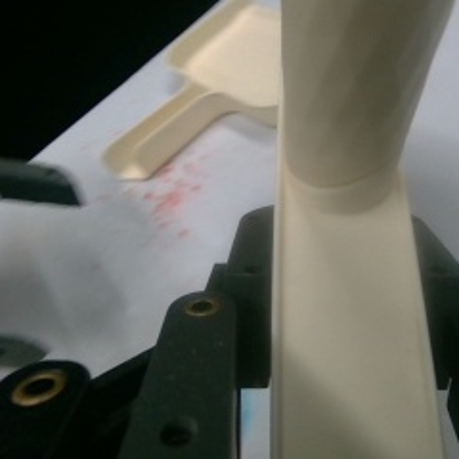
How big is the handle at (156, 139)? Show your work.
Physical span ≈ 8.4 cm
Opposite edges: (115, 172), (216, 92)
Apparent span = sqrt((216 - 115)^2 + (172 - 92)^2) = 129 px
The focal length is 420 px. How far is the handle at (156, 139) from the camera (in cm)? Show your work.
Depth = focal length * physical span / apparent span = 420 * 8.4 / 129 = 27.3 cm
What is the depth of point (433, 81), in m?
0.222
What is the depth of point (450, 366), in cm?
7.5
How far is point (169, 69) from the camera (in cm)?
35.2
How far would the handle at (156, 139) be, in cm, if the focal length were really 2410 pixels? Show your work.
Depth = focal length * physical span / apparent span = 2410 * 8.4 / 129 = 156.9 cm
